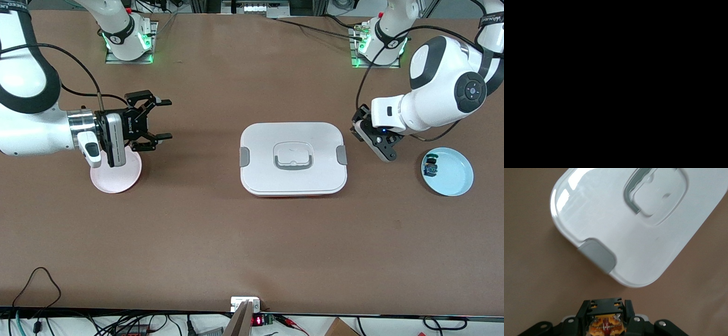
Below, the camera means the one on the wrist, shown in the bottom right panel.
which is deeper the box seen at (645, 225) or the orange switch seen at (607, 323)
box
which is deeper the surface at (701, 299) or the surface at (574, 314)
surface at (701, 299)
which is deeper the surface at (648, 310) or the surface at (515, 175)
surface at (648, 310)
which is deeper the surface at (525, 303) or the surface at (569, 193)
surface at (525, 303)
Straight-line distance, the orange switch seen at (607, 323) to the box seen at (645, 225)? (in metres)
0.177
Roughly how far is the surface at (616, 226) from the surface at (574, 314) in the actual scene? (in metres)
0.278
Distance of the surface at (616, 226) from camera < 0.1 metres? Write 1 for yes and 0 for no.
0
